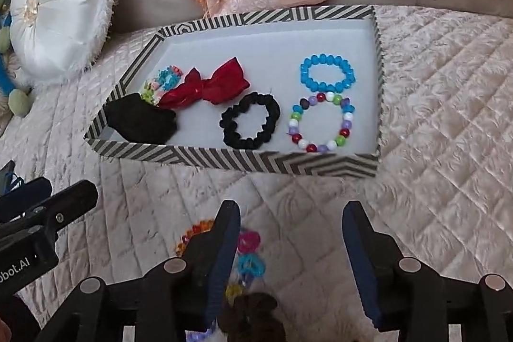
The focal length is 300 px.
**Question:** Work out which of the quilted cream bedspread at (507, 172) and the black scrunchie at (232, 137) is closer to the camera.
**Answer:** The quilted cream bedspread, by the look of it.

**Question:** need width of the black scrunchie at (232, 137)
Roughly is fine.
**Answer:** It measures about 6 centimetres.

